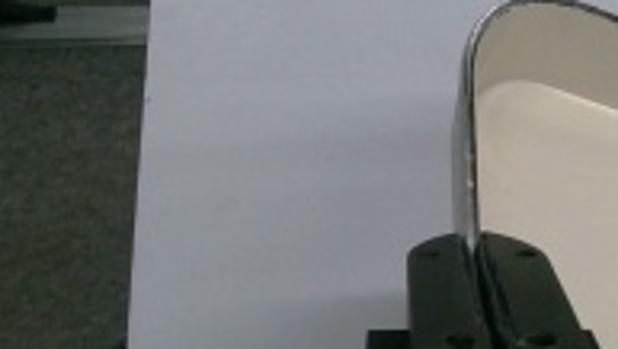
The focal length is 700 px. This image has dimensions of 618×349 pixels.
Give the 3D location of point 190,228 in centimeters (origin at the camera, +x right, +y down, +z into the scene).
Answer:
(-3.4, 1.7, 21.1)

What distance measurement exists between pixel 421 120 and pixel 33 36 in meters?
1.13

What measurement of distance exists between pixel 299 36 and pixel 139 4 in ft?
3.58

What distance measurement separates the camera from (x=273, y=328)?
189 mm

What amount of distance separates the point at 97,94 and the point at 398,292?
103.2 cm

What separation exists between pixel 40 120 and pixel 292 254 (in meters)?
1.00

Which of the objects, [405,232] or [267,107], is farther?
[267,107]

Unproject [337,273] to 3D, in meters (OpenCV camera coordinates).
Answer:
(0.009, 0.029, 0.200)

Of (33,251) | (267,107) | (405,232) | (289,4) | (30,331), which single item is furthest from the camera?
(33,251)

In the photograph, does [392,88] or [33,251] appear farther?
[33,251]

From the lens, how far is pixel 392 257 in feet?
0.67

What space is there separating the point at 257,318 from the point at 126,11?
1.16 meters

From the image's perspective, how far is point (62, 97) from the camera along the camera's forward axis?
1149mm

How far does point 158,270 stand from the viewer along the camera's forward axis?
201 mm

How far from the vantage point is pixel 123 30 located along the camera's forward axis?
1237 millimetres

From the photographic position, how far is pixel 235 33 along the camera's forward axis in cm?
26.8

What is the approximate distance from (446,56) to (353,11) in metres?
0.04

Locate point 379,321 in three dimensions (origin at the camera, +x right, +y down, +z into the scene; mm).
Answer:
(20, 41, 188)

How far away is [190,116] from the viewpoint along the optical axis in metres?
0.24

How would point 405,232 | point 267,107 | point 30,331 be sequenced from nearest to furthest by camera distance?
point 405,232 < point 267,107 < point 30,331

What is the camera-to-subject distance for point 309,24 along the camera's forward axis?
27.3 centimetres

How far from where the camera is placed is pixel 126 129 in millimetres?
1105

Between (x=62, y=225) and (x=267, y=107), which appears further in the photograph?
(x=62, y=225)
